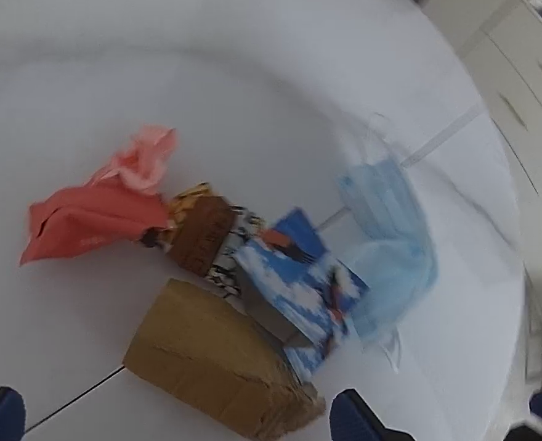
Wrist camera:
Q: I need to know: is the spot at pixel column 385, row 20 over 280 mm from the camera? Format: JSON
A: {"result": true}
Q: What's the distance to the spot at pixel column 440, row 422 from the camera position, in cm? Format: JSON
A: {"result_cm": 25.6}
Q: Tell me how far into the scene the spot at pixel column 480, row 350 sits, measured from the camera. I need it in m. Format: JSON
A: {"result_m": 0.312}
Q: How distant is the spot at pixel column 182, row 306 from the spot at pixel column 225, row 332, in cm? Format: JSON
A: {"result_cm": 2.3}
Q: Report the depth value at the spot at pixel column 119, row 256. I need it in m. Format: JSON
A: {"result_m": 0.194}
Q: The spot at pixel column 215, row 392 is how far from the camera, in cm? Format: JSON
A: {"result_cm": 16.1}
